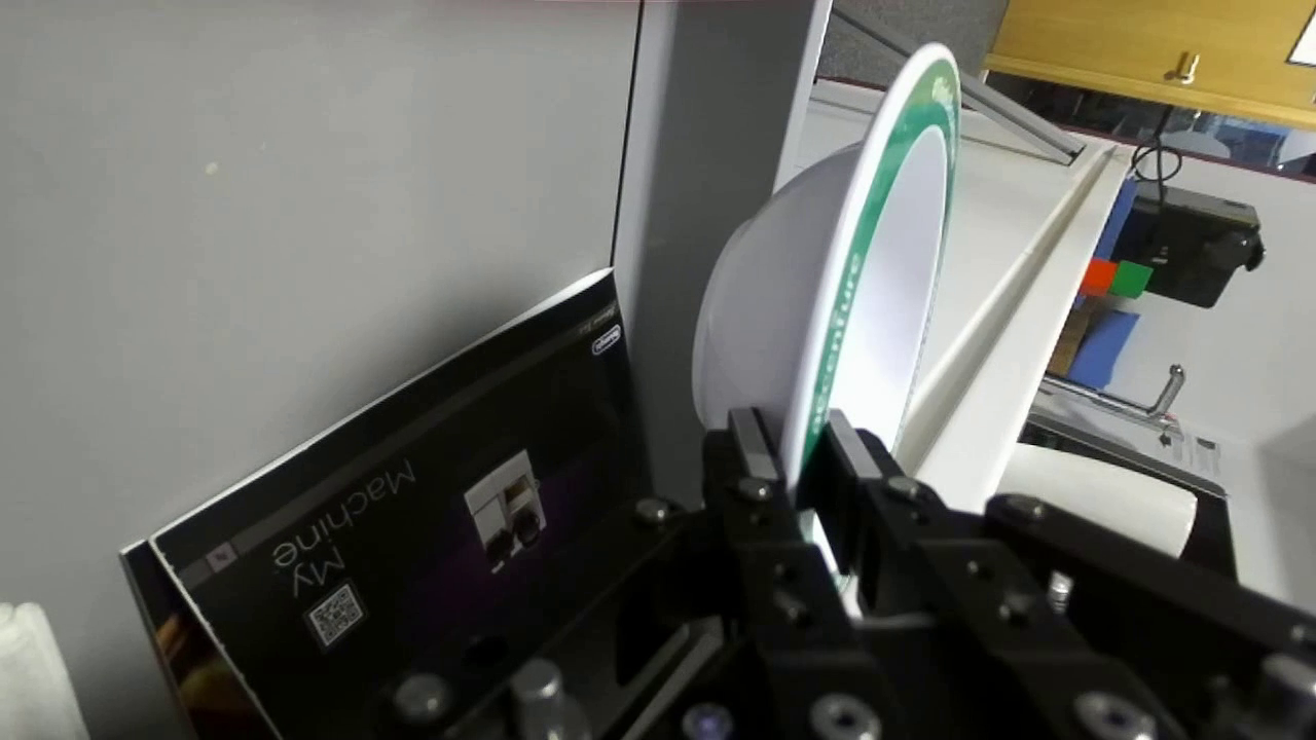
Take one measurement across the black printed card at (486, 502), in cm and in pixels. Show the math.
Real size ≈ 20.3 cm
Edge pixels: (224, 657), (635, 415)
Size in pixels = √((635 - 224)² + (657 - 415)²) = 477 px
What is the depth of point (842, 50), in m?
2.138
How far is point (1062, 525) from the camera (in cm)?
11.6
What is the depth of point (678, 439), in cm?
38.0
